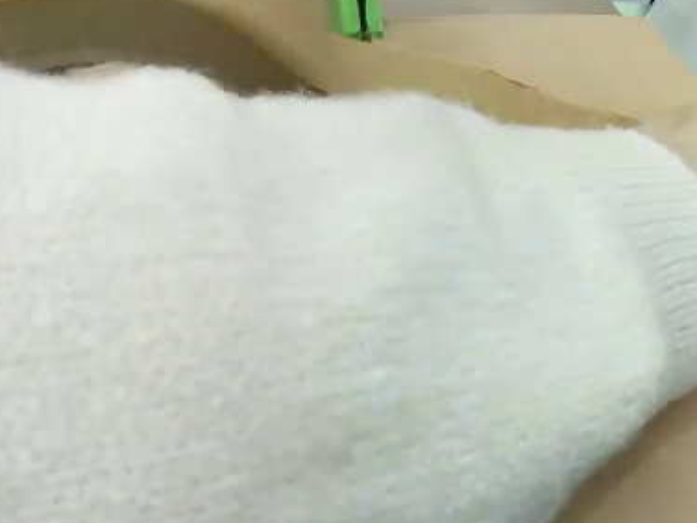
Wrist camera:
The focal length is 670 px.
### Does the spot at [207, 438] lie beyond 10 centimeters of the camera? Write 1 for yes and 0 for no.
0

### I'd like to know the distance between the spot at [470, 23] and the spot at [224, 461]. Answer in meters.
0.264 meters

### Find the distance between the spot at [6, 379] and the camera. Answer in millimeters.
59 millimeters

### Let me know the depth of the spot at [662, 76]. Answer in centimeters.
26.5 centimeters

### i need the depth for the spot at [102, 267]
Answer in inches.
2.5 inches

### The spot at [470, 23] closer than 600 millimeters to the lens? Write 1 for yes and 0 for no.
1

